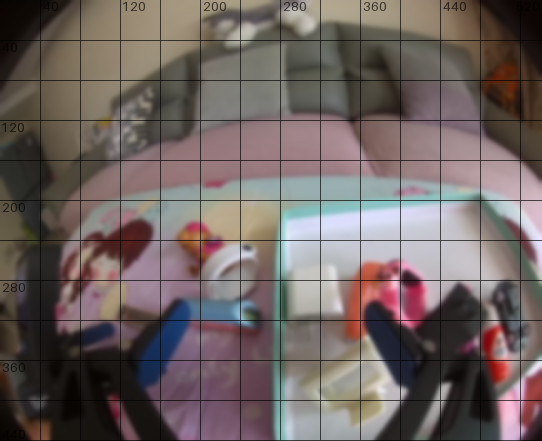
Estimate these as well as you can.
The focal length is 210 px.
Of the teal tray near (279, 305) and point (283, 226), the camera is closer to the teal tray near (279, 305).
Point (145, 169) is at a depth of 22.7 inches.
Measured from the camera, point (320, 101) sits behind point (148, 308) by 19.3 inches.
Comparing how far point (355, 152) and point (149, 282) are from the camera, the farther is point (355, 152).
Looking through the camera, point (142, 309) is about 7.7 inches away.
